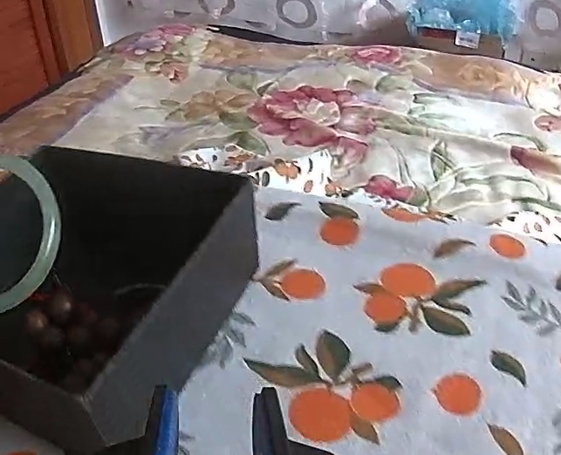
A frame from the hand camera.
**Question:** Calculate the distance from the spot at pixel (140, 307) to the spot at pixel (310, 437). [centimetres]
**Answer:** Somewhere around 10.0 centimeters.

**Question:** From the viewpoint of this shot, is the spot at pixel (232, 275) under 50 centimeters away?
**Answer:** yes

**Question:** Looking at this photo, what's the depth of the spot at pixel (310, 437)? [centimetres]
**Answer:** I'd estimate 19.7 centimeters.

